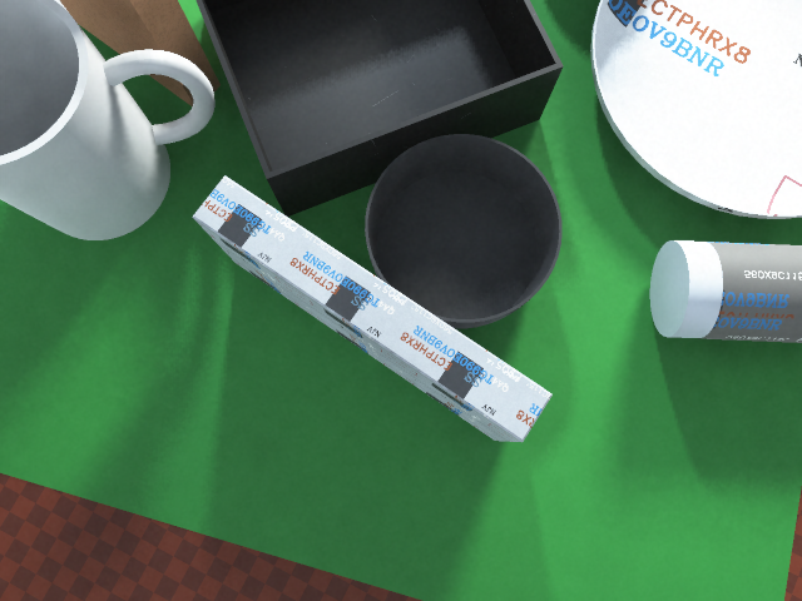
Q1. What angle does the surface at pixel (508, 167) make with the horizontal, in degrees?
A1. 86

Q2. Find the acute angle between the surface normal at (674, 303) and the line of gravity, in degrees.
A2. 90

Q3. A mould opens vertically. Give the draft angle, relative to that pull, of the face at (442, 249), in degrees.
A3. 90

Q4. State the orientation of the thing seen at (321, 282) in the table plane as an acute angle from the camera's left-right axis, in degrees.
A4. 34

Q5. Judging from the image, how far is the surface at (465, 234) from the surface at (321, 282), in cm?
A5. 10.7

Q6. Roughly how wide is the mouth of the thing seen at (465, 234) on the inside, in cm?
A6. 9.0

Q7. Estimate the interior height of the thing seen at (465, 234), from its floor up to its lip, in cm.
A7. 3.6

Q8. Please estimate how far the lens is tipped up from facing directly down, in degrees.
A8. 12

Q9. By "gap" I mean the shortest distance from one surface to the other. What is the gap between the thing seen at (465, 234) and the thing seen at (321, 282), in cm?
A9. 0.4

